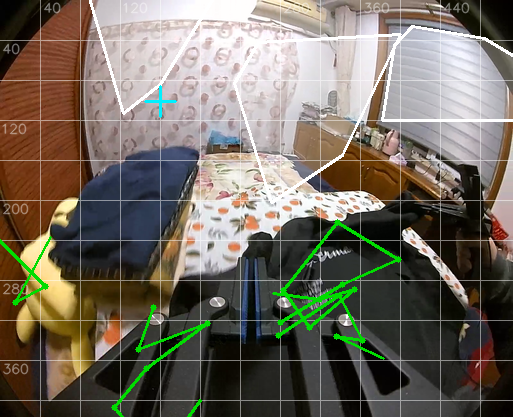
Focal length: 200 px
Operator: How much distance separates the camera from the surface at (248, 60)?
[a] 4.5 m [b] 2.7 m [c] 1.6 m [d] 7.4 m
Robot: [c]
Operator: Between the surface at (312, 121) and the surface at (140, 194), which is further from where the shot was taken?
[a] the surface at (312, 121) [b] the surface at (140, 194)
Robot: [a]
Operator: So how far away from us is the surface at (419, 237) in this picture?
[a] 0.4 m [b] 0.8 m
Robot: [a]
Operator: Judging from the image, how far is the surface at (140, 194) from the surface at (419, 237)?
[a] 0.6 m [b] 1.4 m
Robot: [a]
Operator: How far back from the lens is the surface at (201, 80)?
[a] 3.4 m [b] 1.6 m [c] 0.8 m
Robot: [b]
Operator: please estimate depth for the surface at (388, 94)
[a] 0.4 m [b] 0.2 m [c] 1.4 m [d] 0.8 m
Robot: [c]
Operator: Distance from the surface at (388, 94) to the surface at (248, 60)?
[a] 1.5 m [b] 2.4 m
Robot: [a]
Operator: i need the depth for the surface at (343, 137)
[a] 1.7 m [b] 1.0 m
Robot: [a]
